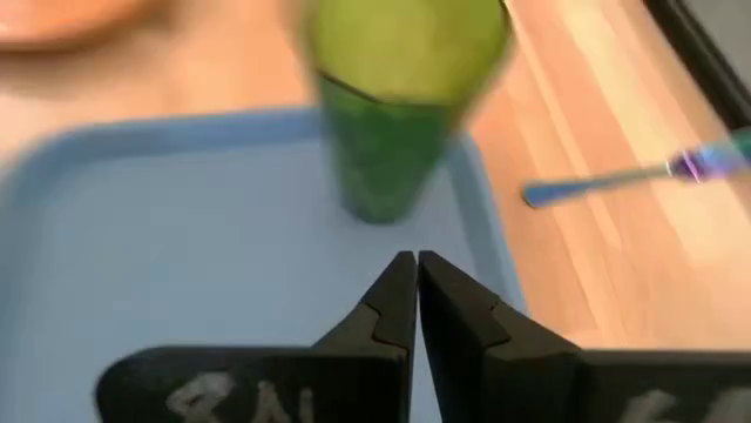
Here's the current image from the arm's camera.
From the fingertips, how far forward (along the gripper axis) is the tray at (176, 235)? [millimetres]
155 mm
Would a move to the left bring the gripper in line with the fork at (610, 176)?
No
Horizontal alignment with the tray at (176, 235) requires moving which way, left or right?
Left
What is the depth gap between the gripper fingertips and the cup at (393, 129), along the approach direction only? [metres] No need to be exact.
0.07 m
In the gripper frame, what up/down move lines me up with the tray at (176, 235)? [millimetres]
Down 57 mm
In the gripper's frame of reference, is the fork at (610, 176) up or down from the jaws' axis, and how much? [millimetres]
Down 29 mm
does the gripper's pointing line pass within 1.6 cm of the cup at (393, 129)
No
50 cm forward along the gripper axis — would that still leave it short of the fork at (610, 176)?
No
